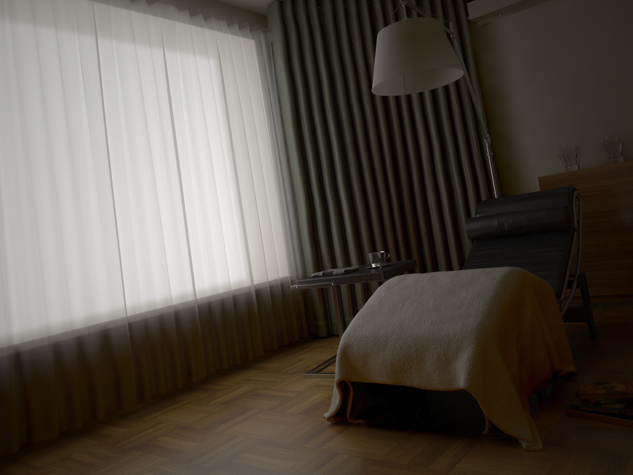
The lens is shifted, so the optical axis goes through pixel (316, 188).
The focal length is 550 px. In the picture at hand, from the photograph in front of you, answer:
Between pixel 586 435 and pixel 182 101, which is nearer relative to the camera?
pixel 586 435

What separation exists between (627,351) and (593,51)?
2.22 metres

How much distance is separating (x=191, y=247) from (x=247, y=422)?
3.89 ft

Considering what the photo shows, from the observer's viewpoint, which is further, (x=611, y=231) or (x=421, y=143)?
(x=421, y=143)

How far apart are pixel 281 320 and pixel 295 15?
7.26ft

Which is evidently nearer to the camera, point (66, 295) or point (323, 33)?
point (66, 295)

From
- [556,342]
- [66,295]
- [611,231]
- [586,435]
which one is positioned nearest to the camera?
[586,435]

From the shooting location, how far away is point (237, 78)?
3.79 meters

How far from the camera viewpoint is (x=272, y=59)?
4060 mm

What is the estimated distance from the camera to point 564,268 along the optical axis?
2.73m

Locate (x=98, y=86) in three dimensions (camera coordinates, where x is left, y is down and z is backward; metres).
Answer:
(1.16, -0.54, -2.91)

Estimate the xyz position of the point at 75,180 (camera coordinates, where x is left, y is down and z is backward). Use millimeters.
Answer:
(1197, -37, -2708)

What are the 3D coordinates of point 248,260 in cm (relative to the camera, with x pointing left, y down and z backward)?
(44, 47, -353)

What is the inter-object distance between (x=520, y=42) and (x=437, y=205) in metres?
1.39

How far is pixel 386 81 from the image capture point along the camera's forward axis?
9.31ft

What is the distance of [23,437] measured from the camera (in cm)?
241

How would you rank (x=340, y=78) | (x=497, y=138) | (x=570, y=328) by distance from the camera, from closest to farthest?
(x=570, y=328) < (x=340, y=78) < (x=497, y=138)

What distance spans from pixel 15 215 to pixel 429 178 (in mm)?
2737

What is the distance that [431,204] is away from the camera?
4076mm

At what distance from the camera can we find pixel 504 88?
4244mm

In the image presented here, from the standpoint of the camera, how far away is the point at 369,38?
13.4 ft

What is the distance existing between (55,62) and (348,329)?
1.98 m

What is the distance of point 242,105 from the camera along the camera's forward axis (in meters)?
3.77
